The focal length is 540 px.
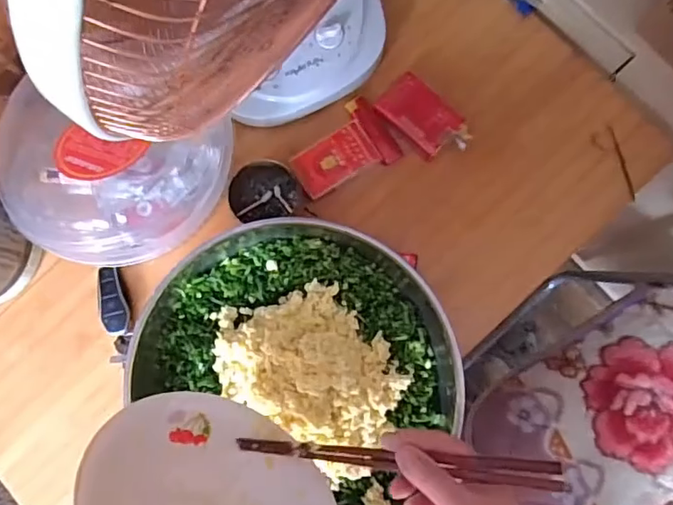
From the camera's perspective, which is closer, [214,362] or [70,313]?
[214,362]

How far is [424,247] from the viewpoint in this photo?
604 millimetres

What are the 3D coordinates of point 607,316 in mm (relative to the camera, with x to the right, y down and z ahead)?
(345, 82, 718)

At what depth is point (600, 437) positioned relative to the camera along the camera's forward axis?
68.0 cm

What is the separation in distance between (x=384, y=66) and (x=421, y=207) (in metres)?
0.168

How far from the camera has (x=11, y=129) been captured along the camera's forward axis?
0.505 meters

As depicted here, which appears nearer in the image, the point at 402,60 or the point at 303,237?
the point at 303,237

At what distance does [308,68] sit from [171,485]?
1.388 feet

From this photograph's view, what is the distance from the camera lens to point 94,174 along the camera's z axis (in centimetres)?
48.3

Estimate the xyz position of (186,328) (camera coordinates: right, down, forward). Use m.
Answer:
(-0.153, 0.078, 0.546)

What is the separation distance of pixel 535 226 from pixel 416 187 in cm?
13.7

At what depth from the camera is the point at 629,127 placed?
23.68 inches

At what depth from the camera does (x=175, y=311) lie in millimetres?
548

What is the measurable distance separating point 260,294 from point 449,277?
8.12 inches

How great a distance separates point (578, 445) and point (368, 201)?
1.291 ft

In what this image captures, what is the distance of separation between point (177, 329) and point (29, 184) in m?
0.215

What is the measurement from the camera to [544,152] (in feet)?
2.014

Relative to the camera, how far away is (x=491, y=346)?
1132 mm

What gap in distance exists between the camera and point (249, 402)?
51.3cm

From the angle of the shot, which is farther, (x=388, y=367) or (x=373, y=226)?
(x=373, y=226)

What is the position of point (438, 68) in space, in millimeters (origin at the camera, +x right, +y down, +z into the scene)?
(114, -209, 623)
